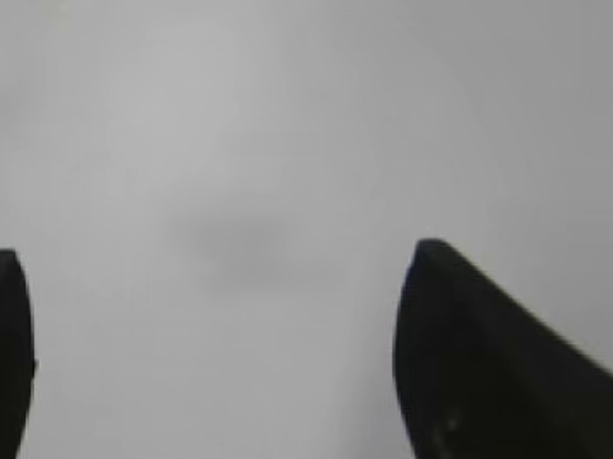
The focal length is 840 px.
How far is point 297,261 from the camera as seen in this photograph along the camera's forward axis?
12.73 inches

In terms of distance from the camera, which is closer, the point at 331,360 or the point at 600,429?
the point at 600,429

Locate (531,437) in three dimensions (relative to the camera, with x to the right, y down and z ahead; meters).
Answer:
(0.020, 0.019, 0.083)

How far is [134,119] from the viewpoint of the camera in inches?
13.05

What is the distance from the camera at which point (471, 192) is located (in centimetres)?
31.7

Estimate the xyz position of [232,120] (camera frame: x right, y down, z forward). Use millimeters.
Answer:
(-29, -43, 327)

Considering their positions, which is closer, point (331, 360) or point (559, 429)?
point (559, 429)

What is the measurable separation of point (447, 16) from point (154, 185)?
13.1 centimetres

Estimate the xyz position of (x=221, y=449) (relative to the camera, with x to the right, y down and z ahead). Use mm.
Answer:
(-32, 82, 326)

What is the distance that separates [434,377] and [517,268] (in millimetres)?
213

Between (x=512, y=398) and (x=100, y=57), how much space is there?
28.1 centimetres

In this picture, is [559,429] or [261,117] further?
[261,117]

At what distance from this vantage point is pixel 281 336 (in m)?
0.323

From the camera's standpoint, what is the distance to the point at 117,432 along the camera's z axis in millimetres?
331

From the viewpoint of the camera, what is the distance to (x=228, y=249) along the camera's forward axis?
326mm

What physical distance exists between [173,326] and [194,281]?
0.75 inches

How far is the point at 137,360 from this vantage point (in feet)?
1.083

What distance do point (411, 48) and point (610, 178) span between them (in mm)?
84

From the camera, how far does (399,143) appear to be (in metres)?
0.320

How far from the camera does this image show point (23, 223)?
1.103 feet

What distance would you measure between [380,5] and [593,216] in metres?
0.109
